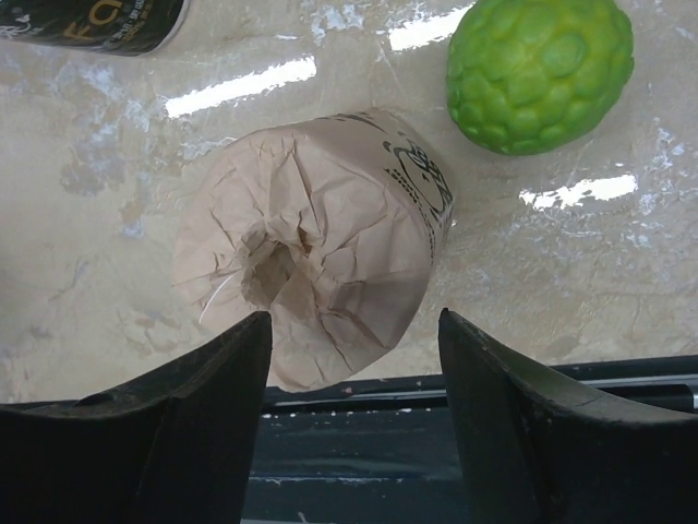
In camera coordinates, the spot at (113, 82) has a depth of 273 millimeters.
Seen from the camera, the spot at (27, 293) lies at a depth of 363 millimeters.
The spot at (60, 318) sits 364 millimeters from the camera.
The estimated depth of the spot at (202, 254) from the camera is 169 millimeters.
